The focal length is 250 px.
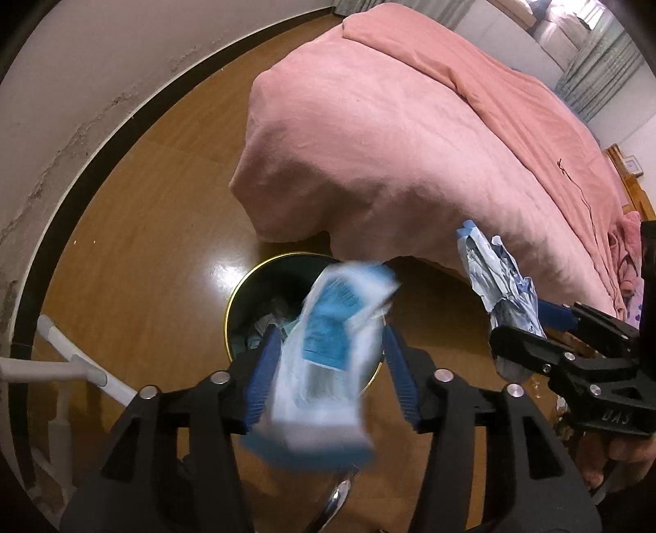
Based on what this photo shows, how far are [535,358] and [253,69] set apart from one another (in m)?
1.281

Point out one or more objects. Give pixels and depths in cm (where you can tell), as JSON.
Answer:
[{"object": "pink cover", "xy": [410, 135], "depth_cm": 26.8}, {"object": "stained white wall", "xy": [74, 82]}, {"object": "blurred blue-and-white packet", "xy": [328, 328], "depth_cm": 12.2}]

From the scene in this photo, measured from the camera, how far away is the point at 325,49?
0.324 m

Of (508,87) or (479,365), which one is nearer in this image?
(479,365)

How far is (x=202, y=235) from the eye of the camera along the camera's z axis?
1.846 feet

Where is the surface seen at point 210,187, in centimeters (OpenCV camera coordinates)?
(-32.3, -21.3, 61.0)

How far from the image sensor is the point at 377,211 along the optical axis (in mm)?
287

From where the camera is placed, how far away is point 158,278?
1.630 feet

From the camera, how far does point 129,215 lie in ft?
1.689

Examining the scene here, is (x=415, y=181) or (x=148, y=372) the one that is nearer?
(x=415, y=181)

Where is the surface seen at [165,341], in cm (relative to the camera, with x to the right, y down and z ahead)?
(-36.8, 16.8, 45.9)

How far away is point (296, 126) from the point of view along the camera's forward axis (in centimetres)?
25.6

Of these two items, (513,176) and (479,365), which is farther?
(479,365)

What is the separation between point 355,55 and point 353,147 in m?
0.272

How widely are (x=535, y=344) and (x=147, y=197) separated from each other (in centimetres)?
79.4

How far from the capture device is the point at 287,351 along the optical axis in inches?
4.34

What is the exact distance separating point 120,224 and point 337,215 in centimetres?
59.9

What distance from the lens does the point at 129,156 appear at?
0.559m
